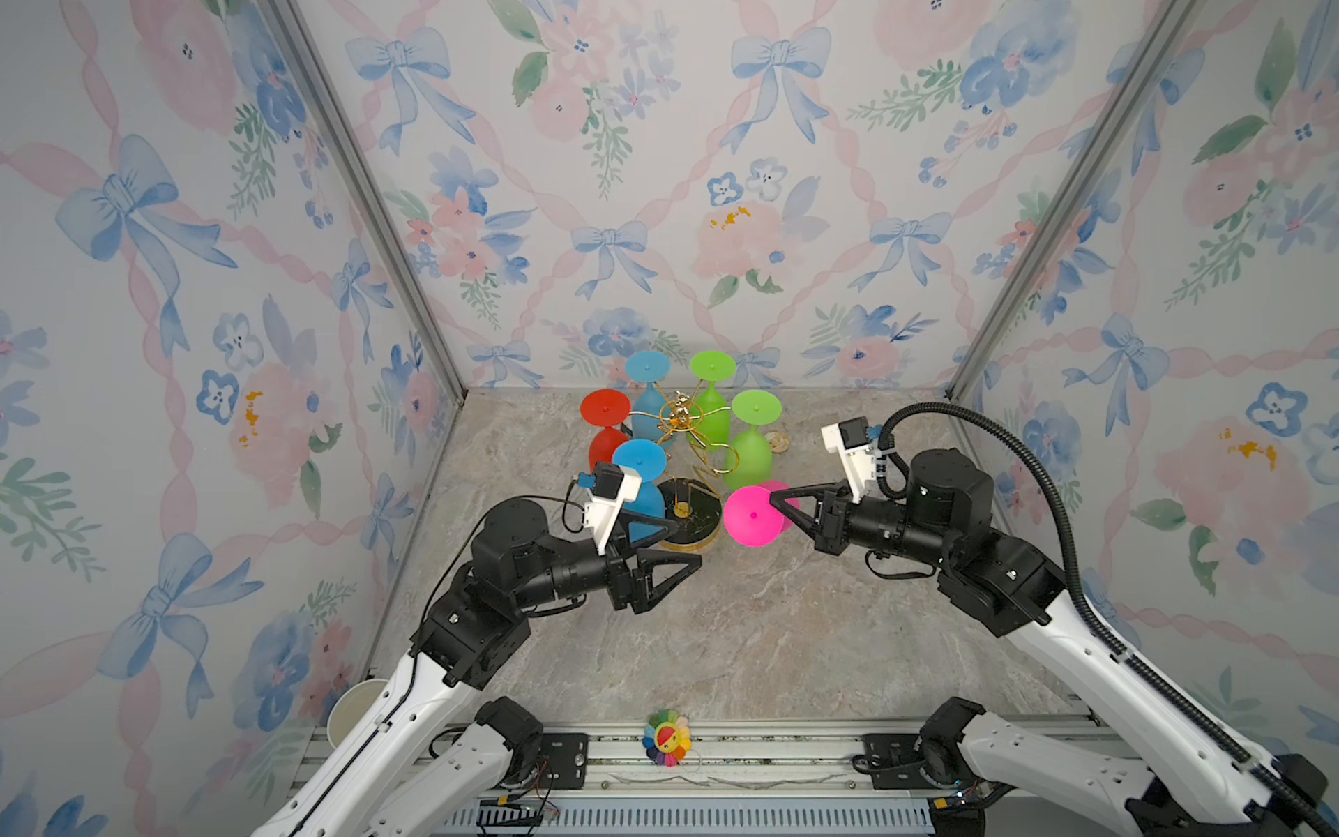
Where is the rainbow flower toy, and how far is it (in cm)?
(667, 738), 76.7 cm
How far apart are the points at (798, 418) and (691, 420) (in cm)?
46.7
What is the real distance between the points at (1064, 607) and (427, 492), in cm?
109.7
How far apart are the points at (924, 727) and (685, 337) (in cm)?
83.2
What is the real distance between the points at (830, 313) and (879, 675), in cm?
70.8
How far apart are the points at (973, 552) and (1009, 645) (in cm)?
49.4
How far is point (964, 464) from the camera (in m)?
0.493
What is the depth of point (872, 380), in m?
1.258
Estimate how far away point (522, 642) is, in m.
0.500
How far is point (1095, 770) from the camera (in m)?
0.519
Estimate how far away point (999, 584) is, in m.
0.466
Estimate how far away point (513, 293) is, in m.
1.066
